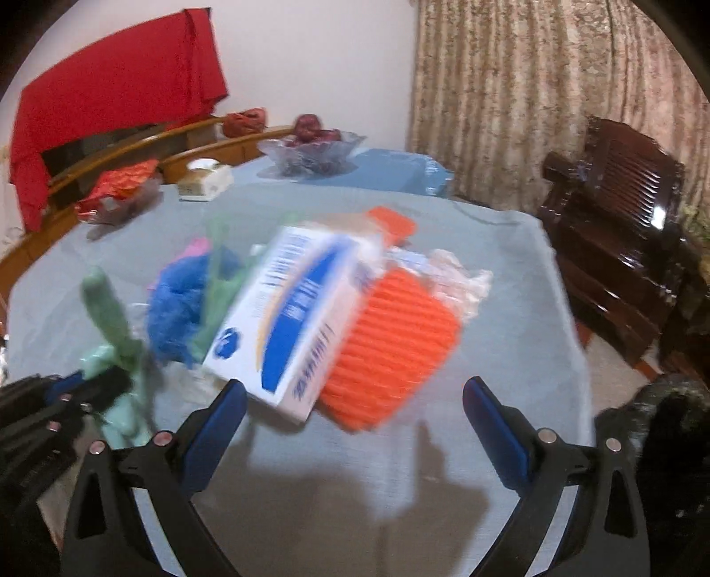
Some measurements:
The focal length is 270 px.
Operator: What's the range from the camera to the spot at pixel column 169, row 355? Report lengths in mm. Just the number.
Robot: 165
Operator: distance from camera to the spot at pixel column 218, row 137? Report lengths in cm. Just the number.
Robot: 114.0
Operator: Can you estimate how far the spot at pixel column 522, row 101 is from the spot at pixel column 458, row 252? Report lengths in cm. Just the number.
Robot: 199.7
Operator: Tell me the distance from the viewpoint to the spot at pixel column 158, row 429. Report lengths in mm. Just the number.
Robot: 137
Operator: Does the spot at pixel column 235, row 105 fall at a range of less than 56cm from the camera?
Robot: no
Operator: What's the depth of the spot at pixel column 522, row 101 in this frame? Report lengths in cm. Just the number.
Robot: 127.0
